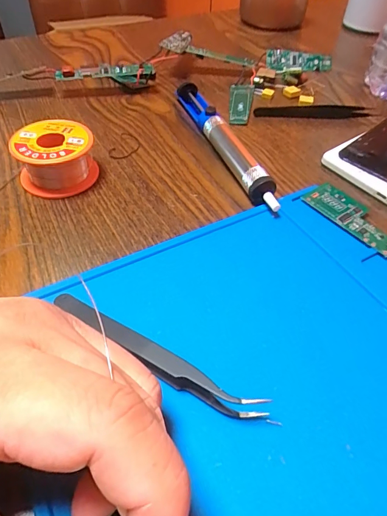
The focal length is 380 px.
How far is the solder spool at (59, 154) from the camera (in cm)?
26.7
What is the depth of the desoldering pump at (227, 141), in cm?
30.3
